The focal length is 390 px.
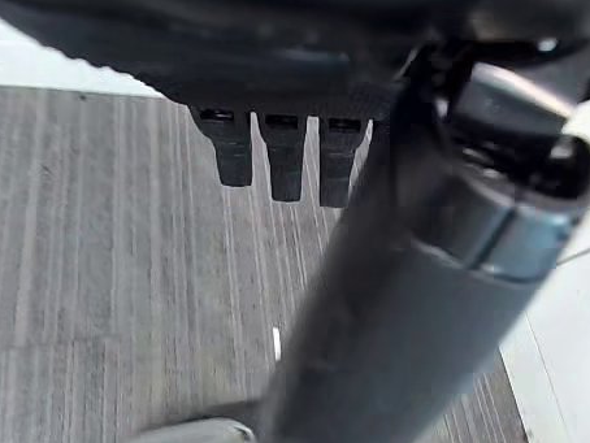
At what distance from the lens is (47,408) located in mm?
558

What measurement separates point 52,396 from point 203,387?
0.184 metres

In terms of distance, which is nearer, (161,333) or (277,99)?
(277,99)

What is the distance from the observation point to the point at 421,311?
6.4cm

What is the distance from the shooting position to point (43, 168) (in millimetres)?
680

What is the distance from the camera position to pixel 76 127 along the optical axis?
715 mm

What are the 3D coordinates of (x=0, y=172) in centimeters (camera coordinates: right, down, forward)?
(-44.8, -7.8, 66.8)

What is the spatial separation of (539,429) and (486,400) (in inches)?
3.90

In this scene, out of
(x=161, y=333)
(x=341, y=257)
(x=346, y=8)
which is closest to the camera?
(x=346, y=8)

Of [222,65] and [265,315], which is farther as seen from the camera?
[265,315]

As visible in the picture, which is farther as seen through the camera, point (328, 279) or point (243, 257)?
point (243, 257)

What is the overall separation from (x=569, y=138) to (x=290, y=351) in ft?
0.232

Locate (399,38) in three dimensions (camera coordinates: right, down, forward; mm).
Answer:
(15, -26, 53)

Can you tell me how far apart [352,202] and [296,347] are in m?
0.037

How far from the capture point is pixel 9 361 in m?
0.572

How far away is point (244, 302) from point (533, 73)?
61.7 centimetres

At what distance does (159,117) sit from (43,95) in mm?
187

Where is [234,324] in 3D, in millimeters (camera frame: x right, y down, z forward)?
(-89, 155, 625)

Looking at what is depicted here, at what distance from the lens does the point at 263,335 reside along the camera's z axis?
0.623 meters

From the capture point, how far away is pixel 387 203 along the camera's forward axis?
6.1cm

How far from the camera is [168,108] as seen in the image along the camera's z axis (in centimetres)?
75.7

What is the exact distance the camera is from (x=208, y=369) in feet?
1.953

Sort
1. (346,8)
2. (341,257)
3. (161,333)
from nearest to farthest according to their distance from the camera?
(346,8) < (341,257) < (161,333)
